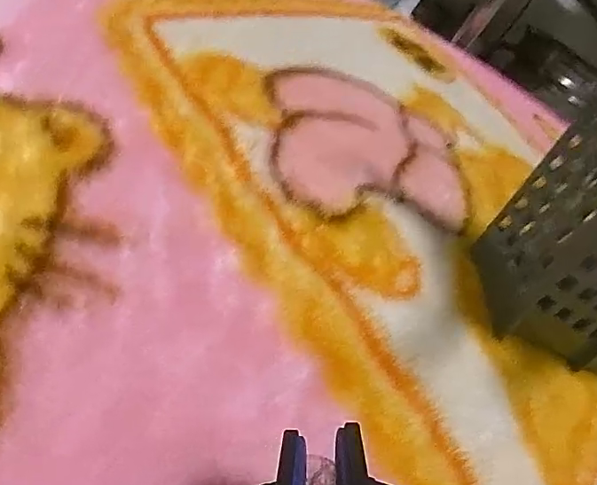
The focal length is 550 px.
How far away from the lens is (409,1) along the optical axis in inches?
31.51

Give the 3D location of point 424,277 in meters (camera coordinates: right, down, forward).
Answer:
(0.056, 0.015, 0.240)

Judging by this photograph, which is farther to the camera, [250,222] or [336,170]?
[336,170]

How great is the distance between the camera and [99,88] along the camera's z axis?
225mm

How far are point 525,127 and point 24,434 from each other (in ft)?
1.782

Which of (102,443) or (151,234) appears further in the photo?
(151,234)

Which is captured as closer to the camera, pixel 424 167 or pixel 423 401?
pixel 423 401

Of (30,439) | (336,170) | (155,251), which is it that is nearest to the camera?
(30,439)

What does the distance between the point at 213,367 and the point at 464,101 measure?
40.0cm

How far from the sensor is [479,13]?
755 mm

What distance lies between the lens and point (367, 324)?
0.199 m

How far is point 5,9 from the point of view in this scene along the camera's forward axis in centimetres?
23.9

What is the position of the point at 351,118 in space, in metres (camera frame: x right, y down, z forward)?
(0.031, -0.074, 0.319)

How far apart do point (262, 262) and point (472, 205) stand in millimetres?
175

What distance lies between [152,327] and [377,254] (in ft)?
0.368

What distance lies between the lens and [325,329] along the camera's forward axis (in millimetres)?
187

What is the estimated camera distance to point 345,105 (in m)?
0.329

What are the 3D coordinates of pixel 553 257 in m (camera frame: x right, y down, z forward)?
(0.111, 0.004, 0.222)

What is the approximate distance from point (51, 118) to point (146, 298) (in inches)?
3.60

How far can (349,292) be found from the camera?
0.682 feet

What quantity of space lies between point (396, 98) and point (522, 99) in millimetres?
332

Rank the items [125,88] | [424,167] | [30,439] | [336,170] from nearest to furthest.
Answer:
[30,439], [125,88], [336,170], [424,167]

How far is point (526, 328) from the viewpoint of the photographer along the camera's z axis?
0.241 metres
